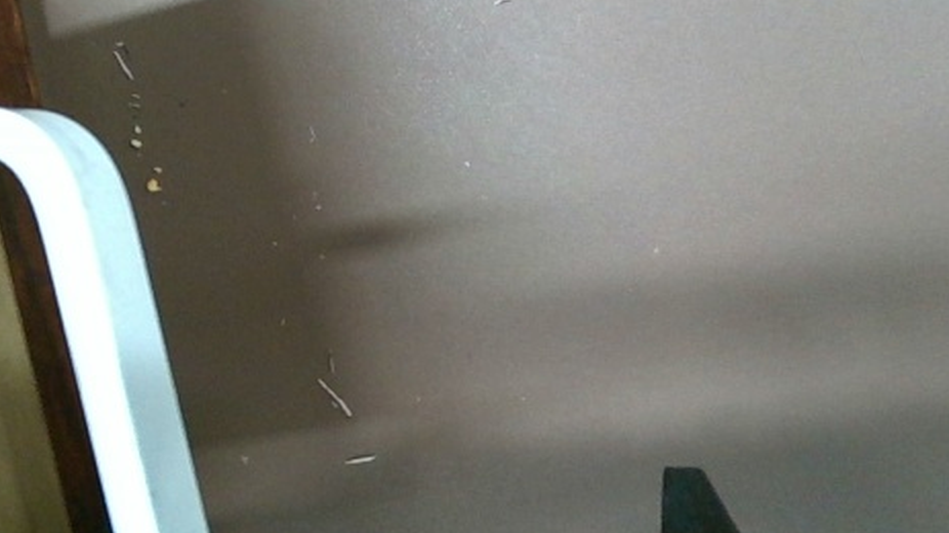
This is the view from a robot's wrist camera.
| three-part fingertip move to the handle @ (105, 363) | 0.05 m to the left, 0.04 m up, 0.04 m back |
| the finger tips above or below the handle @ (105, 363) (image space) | below |
